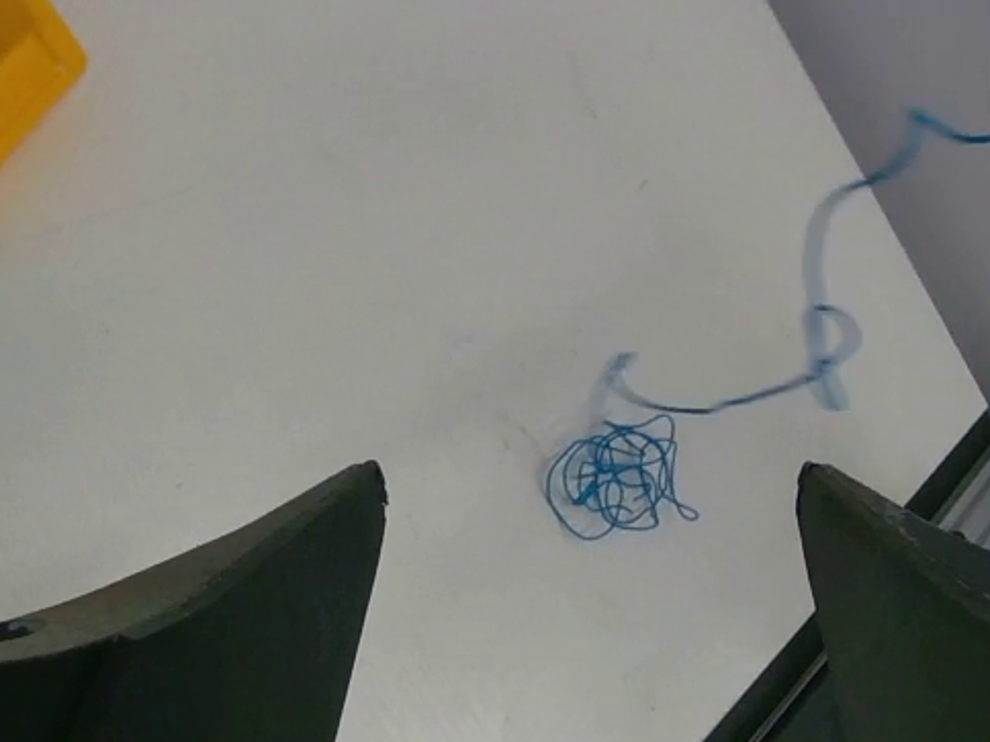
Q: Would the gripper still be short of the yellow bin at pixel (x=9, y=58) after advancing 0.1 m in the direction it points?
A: Yes.
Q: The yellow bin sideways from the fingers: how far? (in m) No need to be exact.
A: 0.27 m left.
